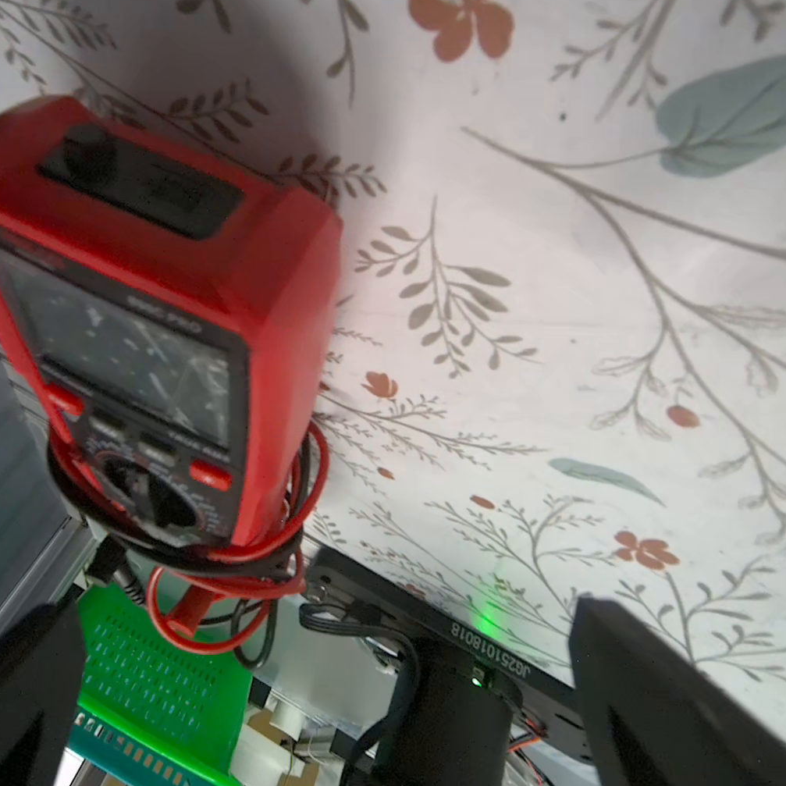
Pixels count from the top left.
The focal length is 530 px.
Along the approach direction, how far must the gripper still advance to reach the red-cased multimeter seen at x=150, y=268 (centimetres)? 2.5
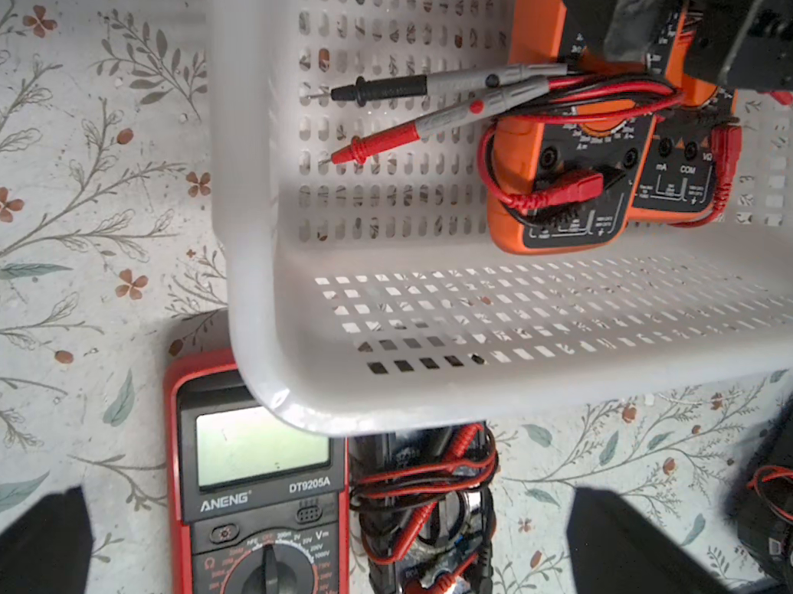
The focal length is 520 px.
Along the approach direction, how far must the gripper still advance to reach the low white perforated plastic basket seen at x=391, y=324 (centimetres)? 11.6
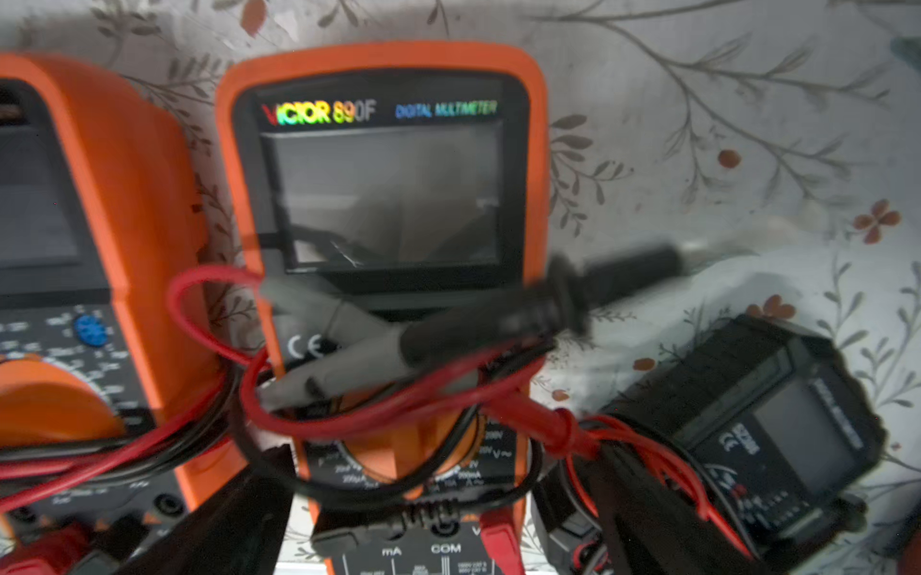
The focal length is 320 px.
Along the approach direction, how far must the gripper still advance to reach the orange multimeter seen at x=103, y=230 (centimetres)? 2.2
